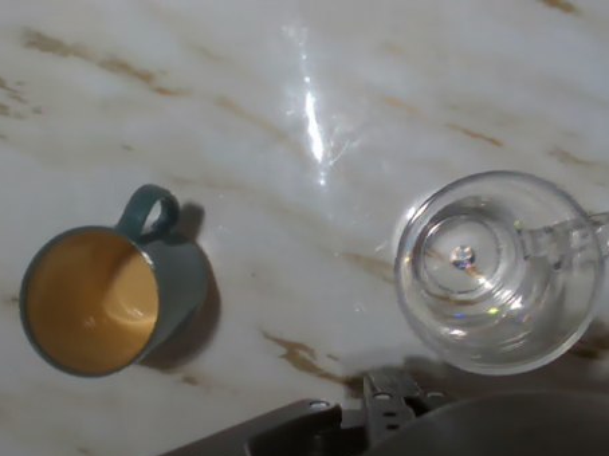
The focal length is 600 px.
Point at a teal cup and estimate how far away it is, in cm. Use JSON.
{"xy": [114, 282], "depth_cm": 43.6}
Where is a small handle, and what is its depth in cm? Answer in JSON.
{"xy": [150, 195], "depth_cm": 34.9}
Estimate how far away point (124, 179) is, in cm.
43.6
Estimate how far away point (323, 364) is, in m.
0.424
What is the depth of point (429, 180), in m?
0.406
